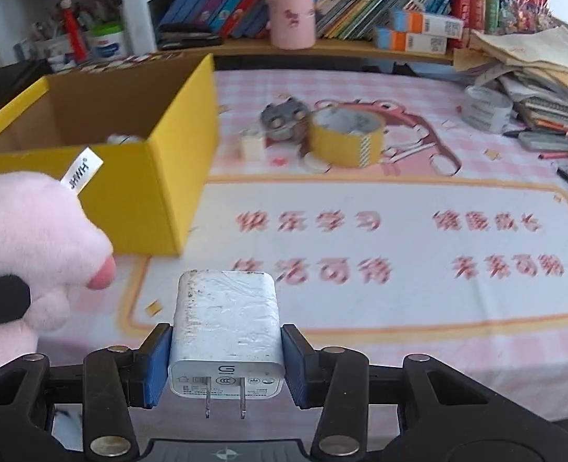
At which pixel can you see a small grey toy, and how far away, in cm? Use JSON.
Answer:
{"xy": [283, 117], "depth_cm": 44.8}

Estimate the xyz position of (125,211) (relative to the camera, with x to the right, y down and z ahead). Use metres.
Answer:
(-0.127, -0.016, 0.296)

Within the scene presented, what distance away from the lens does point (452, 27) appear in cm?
64.1

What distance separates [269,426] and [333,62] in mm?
703

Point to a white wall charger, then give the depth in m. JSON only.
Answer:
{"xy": [225, 326], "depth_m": 0.129}

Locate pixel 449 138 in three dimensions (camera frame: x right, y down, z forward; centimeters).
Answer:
(23.6, -12.7, 50.1)

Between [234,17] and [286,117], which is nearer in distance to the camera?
[286,117]

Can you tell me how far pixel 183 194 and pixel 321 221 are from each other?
0.13 m

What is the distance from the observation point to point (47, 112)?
0.43 meters

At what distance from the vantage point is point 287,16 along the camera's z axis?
62.4 cm

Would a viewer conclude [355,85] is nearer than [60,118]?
No

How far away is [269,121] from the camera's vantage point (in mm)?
449

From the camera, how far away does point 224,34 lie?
71.8cm

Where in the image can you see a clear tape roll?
[488,109]

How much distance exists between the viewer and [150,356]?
97mm

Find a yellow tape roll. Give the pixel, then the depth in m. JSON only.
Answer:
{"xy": [347, 137], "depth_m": 0.414}

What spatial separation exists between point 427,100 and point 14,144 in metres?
0.61

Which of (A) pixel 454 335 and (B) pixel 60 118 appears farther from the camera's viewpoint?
(B) pixel 60 118

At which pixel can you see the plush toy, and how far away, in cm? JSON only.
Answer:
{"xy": [25, 233], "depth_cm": 12.9}

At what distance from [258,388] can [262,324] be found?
23 millimetres

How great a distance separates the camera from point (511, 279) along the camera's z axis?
1.032ft

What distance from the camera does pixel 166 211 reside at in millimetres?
298
